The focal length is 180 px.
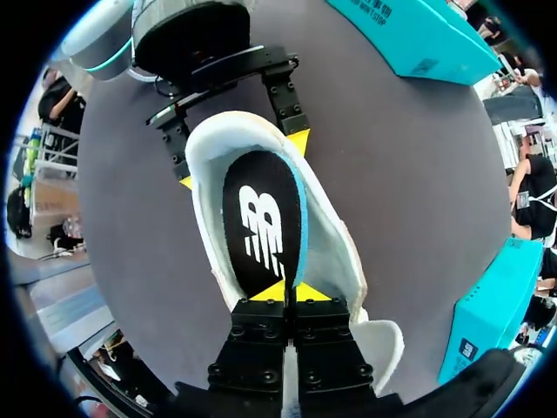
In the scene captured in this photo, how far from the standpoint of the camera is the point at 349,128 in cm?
19.0

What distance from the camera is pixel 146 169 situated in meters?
0.184

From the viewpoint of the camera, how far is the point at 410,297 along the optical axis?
203mm

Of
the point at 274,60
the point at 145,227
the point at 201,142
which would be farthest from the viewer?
the point at 145,227

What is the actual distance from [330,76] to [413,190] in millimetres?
184

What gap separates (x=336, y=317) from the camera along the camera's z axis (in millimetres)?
74

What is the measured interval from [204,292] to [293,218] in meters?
0.172

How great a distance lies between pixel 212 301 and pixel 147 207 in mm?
149

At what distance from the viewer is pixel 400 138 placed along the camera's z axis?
19.2cm

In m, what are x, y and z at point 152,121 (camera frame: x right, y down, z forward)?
(-0.114, -0.077, 0.104)

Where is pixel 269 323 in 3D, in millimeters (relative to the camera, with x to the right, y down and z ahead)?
(-10, 50, 72)

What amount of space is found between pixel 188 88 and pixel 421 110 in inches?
11.72

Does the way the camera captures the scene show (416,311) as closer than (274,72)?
No

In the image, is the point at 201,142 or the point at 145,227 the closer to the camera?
the point at 201,142

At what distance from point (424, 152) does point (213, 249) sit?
0.271 meters

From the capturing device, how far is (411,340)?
0.682 feet

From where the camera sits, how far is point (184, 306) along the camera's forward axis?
0.634ft

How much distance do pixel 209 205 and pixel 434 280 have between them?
0.308 metres

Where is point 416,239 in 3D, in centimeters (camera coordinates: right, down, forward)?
(16.5, 3.4, 19.9)

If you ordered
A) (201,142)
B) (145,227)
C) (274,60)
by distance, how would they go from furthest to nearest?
(145,227)
(274,60)
(201,142)

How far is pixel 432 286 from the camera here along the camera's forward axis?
0.668ft

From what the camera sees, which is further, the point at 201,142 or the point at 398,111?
the point at 398,111

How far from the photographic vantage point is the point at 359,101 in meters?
0.189
